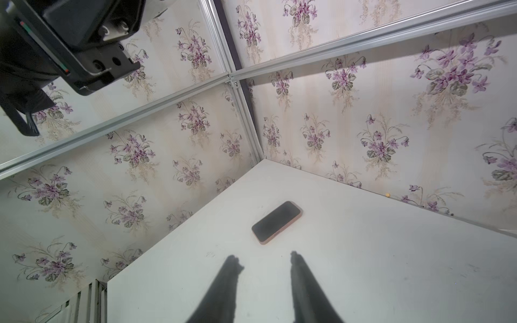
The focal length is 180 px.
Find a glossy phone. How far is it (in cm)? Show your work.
Position in the image: (286, 213)
Edges: (256, 236), (296, 206)
Size in pixels = √((296 - 256)² + (236 - 206)²) = 50 px
True size ≈ 15.0 cm
Distance from the camera = focal length · true size / size in pixels = 180 · 15.0 / 50 = 54.0 cm
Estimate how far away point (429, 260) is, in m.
0.358
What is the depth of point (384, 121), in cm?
47.3
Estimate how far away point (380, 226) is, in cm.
44.6
